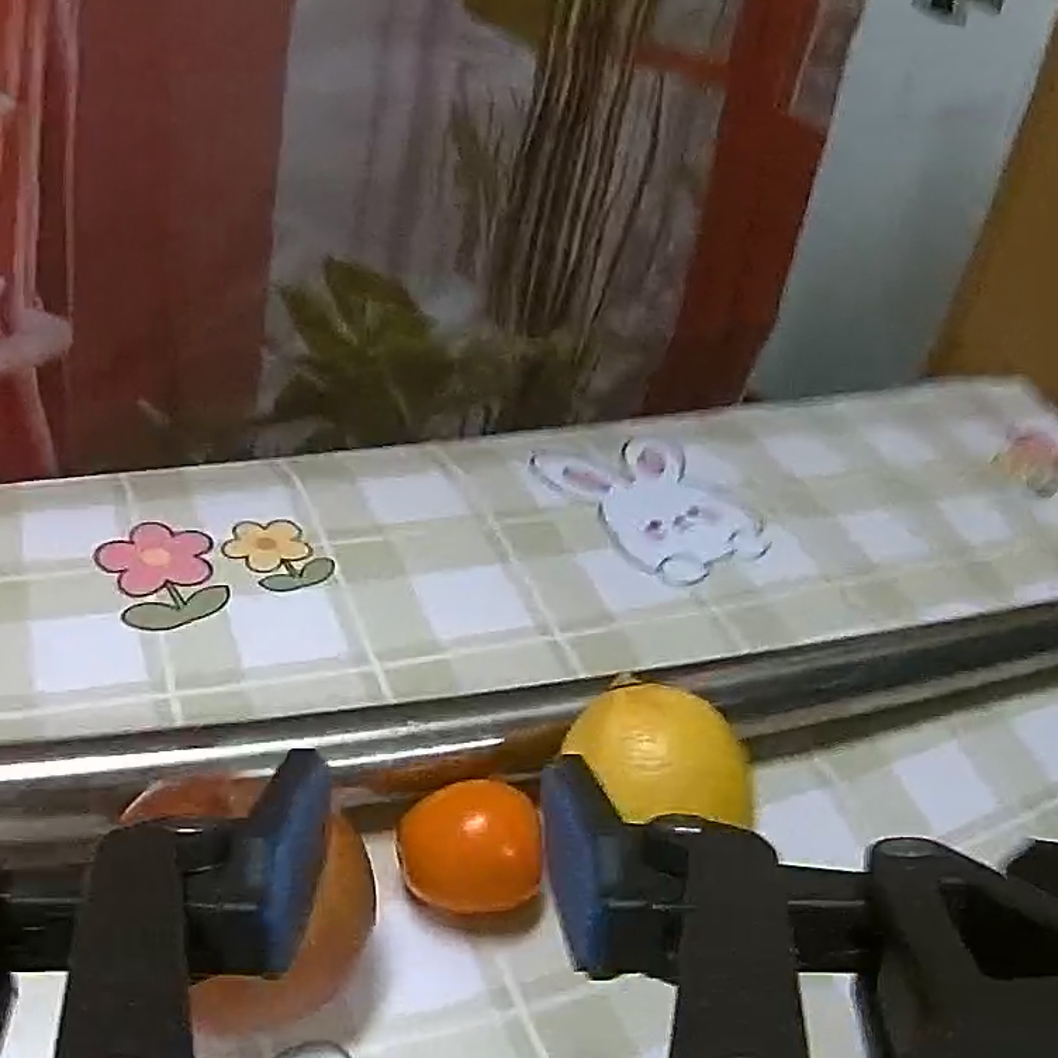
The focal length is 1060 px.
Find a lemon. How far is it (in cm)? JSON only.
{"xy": [657, 746], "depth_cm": 23.9}
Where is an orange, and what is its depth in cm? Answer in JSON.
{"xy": [469, 849], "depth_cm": 24.2}
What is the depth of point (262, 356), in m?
0.565
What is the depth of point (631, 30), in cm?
52.0
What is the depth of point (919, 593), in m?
0.384
